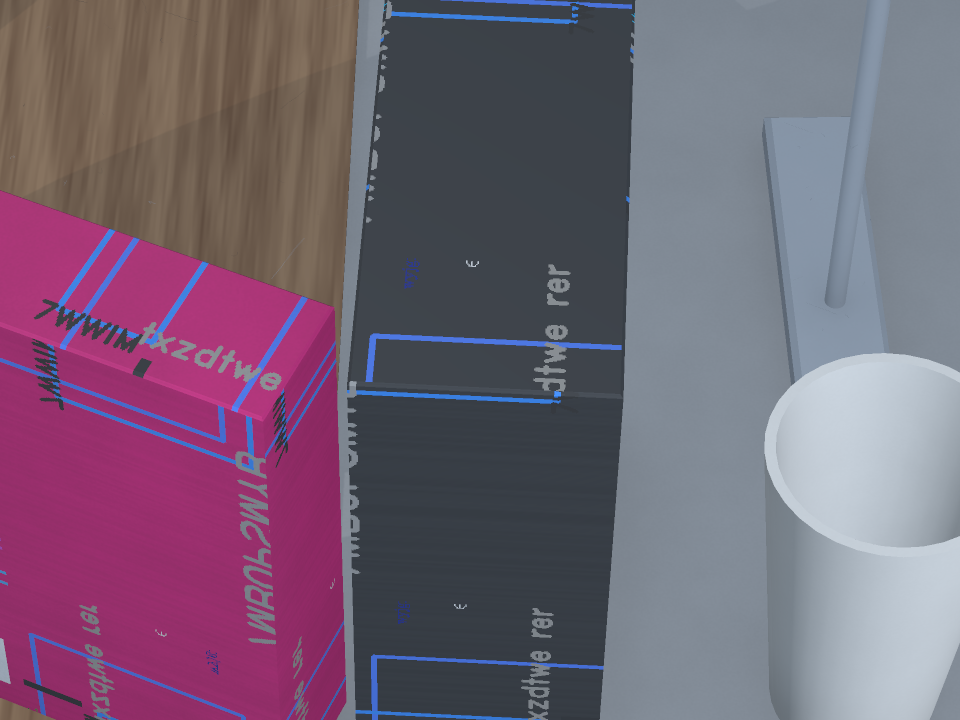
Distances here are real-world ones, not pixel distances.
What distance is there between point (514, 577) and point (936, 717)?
0.184 metres

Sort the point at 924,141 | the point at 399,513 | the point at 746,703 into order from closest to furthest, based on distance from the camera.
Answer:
1. the point at 399,513
2. the point at 746,703
3. the point at 924,141

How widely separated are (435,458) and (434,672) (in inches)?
3.48

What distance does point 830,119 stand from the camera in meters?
1.082

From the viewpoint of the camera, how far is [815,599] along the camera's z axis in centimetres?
88.0

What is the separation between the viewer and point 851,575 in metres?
0.861

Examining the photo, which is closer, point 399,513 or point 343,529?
point 399,513

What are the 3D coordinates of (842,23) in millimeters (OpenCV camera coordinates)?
(122, -113, 1127)

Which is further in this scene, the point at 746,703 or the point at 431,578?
the point at 746,703

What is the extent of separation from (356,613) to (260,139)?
28.8 cm

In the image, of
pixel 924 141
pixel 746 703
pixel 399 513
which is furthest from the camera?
pixel 924 141

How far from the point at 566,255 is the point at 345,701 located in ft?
0.672

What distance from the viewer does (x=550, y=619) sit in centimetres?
83.2

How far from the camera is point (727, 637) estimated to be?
0.966 m

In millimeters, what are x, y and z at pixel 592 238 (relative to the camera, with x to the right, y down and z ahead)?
(27, -29, 794)

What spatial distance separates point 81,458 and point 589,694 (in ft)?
0.468

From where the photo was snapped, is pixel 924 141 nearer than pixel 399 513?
No

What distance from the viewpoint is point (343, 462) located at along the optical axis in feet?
3.297

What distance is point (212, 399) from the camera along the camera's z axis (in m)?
0.795

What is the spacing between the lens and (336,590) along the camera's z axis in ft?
2.950

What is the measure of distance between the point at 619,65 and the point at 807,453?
13.4cm

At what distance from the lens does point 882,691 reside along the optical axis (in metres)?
0.907

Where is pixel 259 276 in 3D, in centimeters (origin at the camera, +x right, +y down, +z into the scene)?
(-6.9, -2.6, 104.9)
